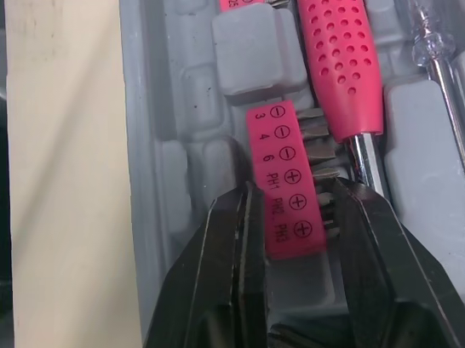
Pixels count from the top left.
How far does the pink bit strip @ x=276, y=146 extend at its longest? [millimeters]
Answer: 47
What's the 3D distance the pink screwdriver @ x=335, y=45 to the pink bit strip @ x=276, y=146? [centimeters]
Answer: 4
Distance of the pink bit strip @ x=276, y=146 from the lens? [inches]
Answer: 4
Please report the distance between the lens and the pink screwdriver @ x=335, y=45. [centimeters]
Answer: 10
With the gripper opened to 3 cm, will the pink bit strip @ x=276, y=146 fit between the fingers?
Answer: yes
